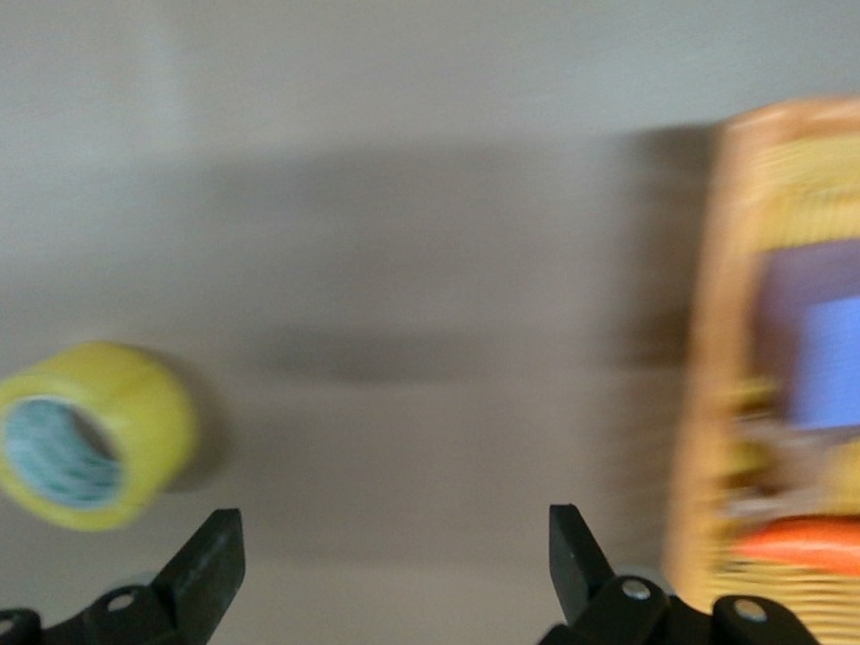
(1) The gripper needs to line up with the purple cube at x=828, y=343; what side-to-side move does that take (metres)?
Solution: Around 0.170 metres to the right.
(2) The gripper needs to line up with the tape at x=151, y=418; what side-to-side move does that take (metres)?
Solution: Around 0.164 metres to the left.
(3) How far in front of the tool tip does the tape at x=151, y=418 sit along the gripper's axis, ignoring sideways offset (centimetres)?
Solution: 15.9 centimetres along the approach axis.
